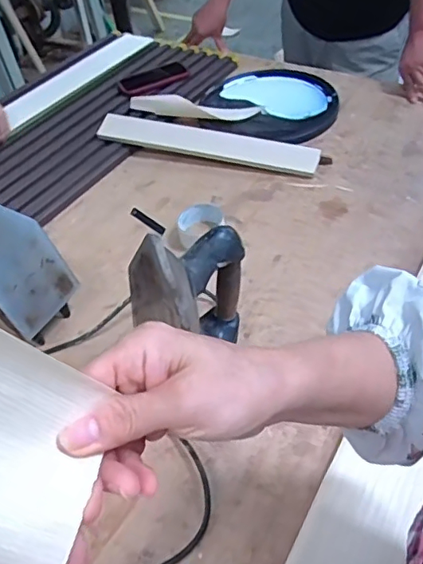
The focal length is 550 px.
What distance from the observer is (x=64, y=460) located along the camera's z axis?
25.1 cm

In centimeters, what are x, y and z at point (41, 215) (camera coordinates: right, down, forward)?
(-33.2, -13.0, 108.0)

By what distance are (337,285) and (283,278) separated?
0.279 ft

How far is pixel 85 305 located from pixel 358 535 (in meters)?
0.524

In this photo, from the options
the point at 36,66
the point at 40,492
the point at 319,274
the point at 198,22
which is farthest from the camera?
the point at 36,66

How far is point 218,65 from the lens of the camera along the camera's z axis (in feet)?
4.397

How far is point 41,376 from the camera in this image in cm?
24.5

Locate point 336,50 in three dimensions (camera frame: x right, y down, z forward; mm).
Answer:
(334, -618, 1414)

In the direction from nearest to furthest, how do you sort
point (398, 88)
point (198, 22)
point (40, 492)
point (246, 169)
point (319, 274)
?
1. point (40, 492)
2. point (319, 274)
3. point (246, 169)
4. point (398, 88)
5. point (198, 22)

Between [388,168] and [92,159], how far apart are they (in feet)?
1.986

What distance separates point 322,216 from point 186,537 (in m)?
0.564

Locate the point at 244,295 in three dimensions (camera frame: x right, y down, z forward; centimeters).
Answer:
(5.2, 2.1, 85.9)

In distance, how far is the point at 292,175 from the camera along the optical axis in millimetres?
1038

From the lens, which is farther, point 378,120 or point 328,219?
point 378,120

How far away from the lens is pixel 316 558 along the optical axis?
0.575 m

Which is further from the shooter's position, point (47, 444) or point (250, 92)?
point (250, 92)

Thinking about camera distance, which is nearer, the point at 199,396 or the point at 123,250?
the point at 199,396

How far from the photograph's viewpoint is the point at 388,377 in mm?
324

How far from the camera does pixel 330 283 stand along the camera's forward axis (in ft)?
2.808

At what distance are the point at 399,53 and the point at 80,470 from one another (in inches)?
55.70

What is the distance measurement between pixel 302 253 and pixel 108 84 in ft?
2.402

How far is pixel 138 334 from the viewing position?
26.7 centimetres

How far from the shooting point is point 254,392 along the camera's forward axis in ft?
0.864
